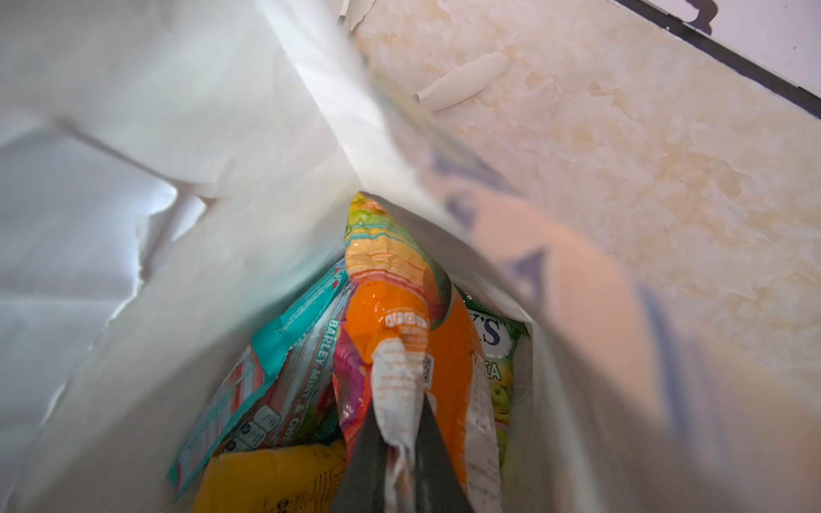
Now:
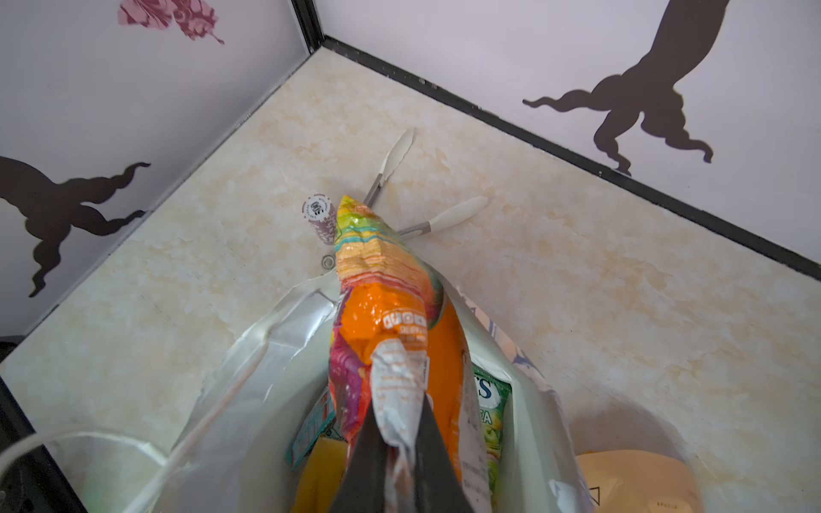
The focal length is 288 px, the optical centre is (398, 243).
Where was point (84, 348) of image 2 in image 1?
out of view
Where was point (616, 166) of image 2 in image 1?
[693, 16]
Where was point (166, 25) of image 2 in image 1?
out of view
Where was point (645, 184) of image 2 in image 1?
[726, 48]
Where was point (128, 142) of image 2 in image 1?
out of view
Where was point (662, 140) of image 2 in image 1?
out of view
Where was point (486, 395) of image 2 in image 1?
[494, 341]
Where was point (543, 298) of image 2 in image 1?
[574, 209]
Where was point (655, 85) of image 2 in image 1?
out of view
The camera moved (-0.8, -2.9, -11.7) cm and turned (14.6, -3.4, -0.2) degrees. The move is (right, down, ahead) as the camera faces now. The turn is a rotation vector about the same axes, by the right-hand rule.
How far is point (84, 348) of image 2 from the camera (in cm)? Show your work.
Same point in image 1: out of view, so can't triangulate
Depth ≈ 39.6 cm
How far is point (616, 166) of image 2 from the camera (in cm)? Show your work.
Same point in image 1: (693, 16)
Lens distortion: small, but non-square pixels can throw off triangulation
Depth ≈ 45.1 cm
